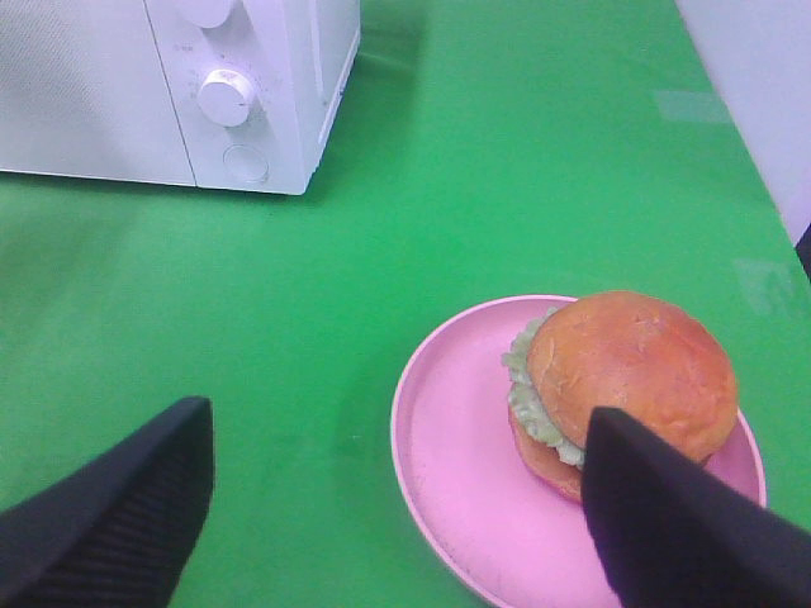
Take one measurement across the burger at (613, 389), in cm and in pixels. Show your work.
Real span ≈ 11.2 cm
Endpoints: (512, 419), (726, 356)
Span in pixels = sqrt((726 - 512)^2 + (419 - 356)^2) = 223 px
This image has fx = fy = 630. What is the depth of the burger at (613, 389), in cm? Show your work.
Depth = focal length * real span / span in pixels = 630 * 11.2 / 223 = 31.6 cm
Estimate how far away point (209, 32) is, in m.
0.420
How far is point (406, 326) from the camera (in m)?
0.447
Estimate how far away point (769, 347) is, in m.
0.435
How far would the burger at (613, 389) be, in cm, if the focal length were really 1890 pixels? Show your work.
Depth = focal length * real span / span in pixels = 1890 * 11.2 / 223 = 94.9 cm
